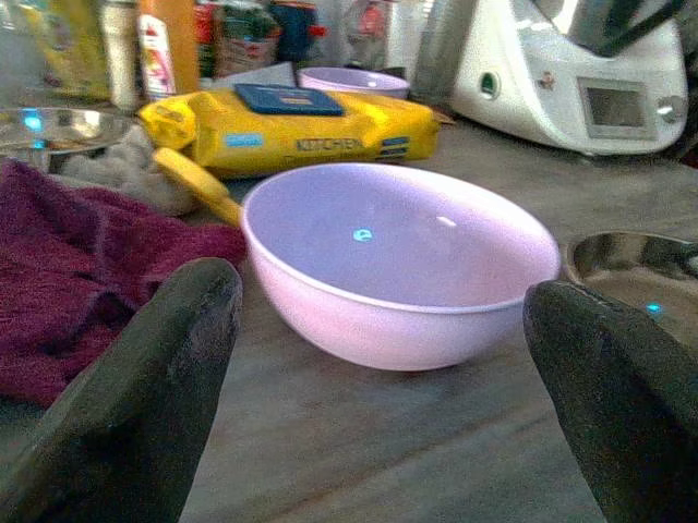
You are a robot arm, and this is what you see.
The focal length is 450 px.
- The spot at pixel (x=664, y=506) is how far from the camera?
[A] 0.8 inches
[B] 1.6 inches
[C] 1.1 inches
[D] 2.4 inches
- D
- what depth is the bowl located at (x=404, y=262) at
[A] 9.9 inches
[B] 2.2 inches
[C] 4.7 inches
- A
- Report the depth value at the spot at pixel (x=436, y=499).
[A] 9.2 inches
[B] 6.1 inches
[C] 4.0 inches
- B
- Determine whether the spot at pixel (x=345, y=393) or the spot at pixel (x=328, y=120) is closer to the camera.
[A] the spot at pixel (x=328, y=120)
[B] the spot at pixel (x=345, y=393)
- B
- Tell me the distance between the camera and the spot at pixel (x=273, y=390).
[A] 14.5 inches
[B] 3.7 inches
[C] 7.3 inches
[D] 1.9 inches
- C
- How far is the spot at pixel (x=480, y=238) from where the picture was taken?
[A] 2.2 inches
[B] 9.5 inches
[C] 4.6 inches
- B
- Judging from the image, how far is the bowl located at (x=404, y=262) from the spot at pixel (x=664, y=506)?
[A] 7.7 inches
[B] 4.5 inches
- A
- Less than 1 inch from the camera: is that where the spot at pixel (x=642, y=339) is?
[A] No
[B] Yes
- A
